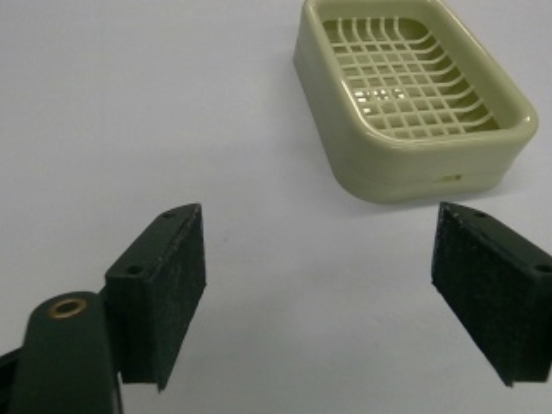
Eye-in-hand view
Between point column 457, row 164 and point column 382, row 90, which is at greater depth? Answer: Point column 382, row 90.
distance camera point column 261, row 364
No need to be exact. Answer: About 13 cm.
Estimate the distance that separates point column 382, row 90 and the dish seen at column 411, row 95. No need to be exact. Answer: About 2 cm.
How much distance separates the camera from the dish seen at column 411, row 95? No need to be exact. Answer: About 19 cm.
What's the camera depth reading for point column 451, row 106? No need to be exact. Answer: About 19 cm.
